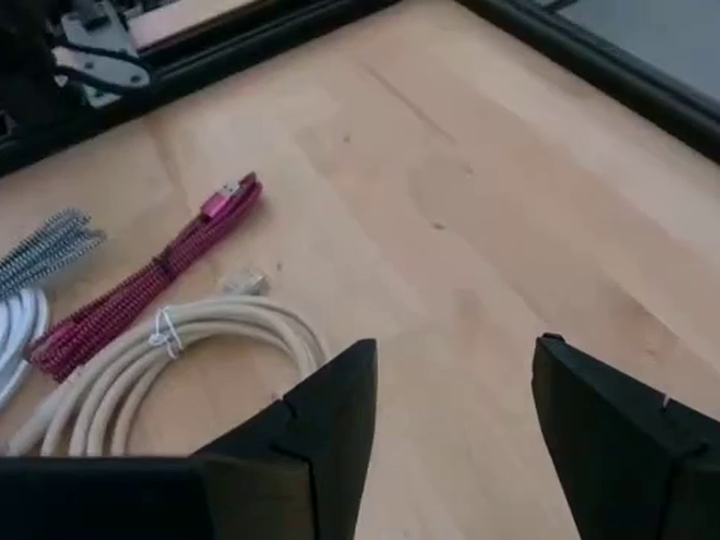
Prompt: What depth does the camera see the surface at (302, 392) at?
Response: 7.7 cm from the camera.

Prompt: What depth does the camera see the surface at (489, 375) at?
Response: 23.6 cm from the camera.

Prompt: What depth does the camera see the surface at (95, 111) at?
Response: 41.7 cm from the camera.

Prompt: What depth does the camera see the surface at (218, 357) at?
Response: 27.5 cm from the camera.

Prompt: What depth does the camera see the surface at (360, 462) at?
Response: 8.6 cm from the camera.

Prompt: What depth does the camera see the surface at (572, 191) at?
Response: 29.2 cm from the camera.

